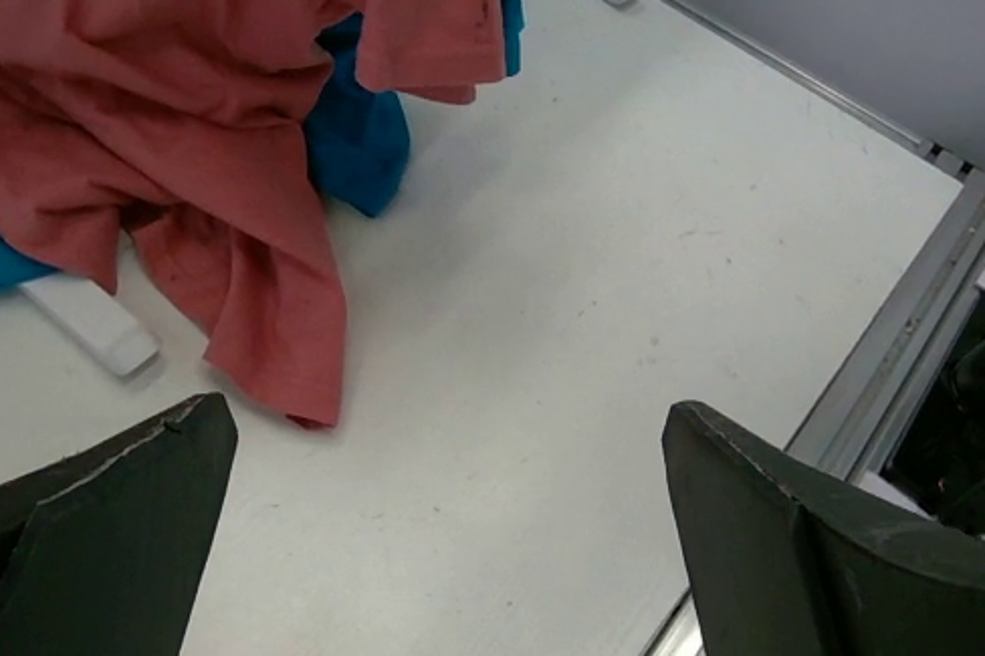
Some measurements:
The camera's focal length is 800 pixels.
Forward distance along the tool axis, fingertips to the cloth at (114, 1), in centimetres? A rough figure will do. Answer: 35 cm
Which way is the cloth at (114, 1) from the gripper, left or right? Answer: left
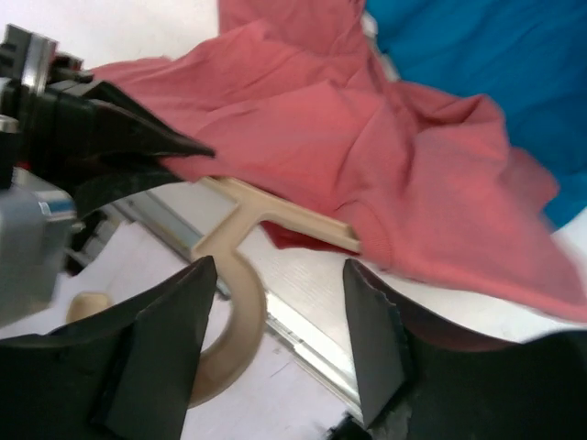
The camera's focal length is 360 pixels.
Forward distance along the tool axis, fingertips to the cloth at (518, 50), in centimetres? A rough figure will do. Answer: 34 cm
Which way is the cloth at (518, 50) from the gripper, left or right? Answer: right
